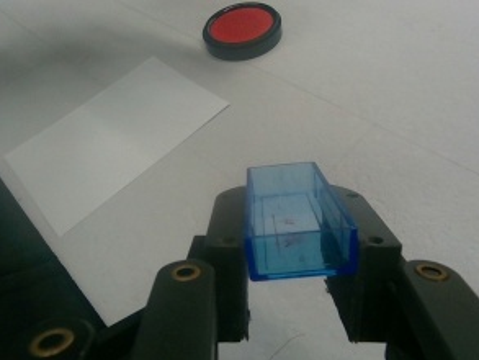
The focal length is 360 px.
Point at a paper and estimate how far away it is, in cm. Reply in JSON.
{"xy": [87, 156], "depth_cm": 26.1}
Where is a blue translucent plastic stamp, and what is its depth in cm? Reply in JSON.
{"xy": [301, 239], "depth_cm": 8.0}
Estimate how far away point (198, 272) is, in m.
0.072
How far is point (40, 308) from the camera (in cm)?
20.2
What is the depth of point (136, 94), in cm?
29.3
